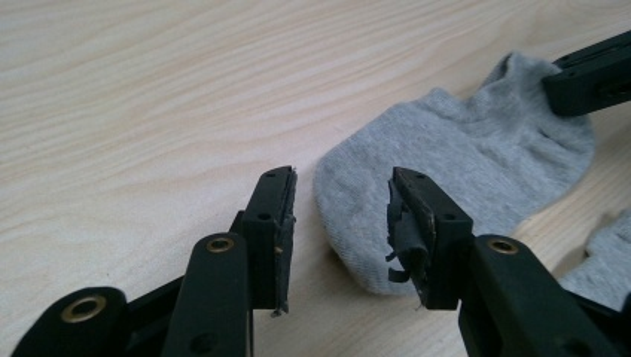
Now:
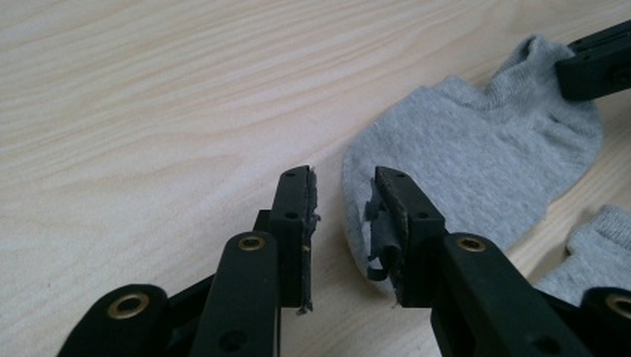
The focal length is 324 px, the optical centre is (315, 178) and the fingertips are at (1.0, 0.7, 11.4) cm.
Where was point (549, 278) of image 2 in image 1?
[568, 278]
